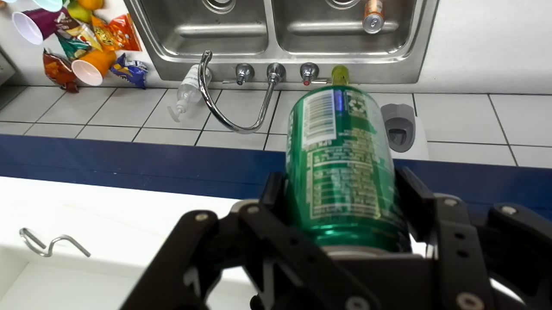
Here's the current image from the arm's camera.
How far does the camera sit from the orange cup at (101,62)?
Somewhere near 980 millimeters.
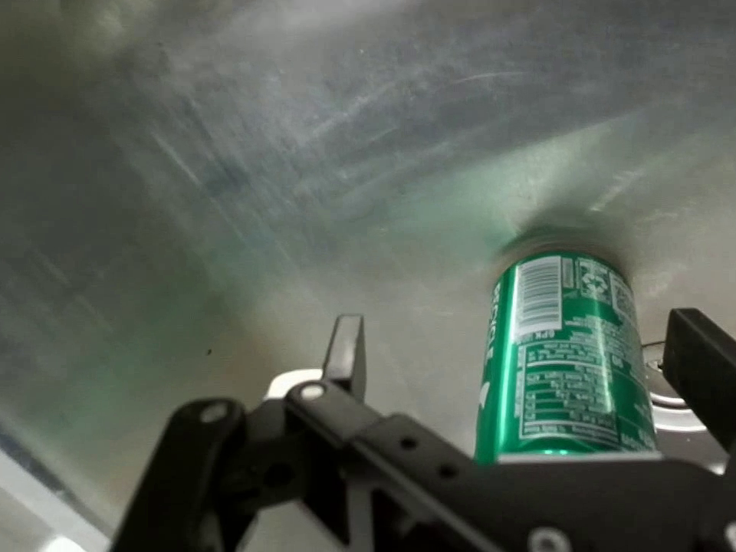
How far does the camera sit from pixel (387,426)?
Somewhere near 97 millimeters.
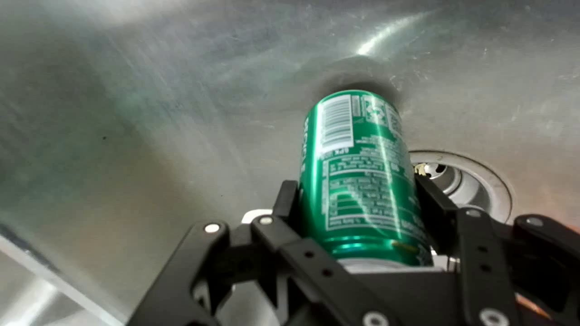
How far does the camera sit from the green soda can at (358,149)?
Somewhere near 146 millimeters.
